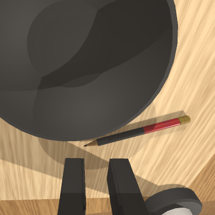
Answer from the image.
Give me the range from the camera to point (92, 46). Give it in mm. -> It's roughly 134 mm from the lens.
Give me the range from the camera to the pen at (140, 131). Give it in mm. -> It's roughly 195 mm from the lens.
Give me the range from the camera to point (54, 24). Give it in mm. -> It's roughly 118 mm from the lens.
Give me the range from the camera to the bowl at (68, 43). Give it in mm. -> It's roughly 128 mm from the lens.
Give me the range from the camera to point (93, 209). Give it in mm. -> It's roughly 289 mm from the lens.
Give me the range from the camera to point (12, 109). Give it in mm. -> It's roughly 117 mm from the lens.
